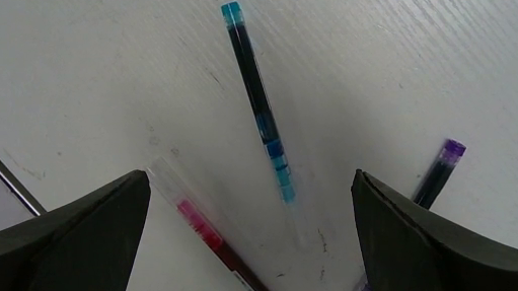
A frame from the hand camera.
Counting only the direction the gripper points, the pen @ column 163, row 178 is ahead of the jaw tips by 53 mm.
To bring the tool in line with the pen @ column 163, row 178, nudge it left.
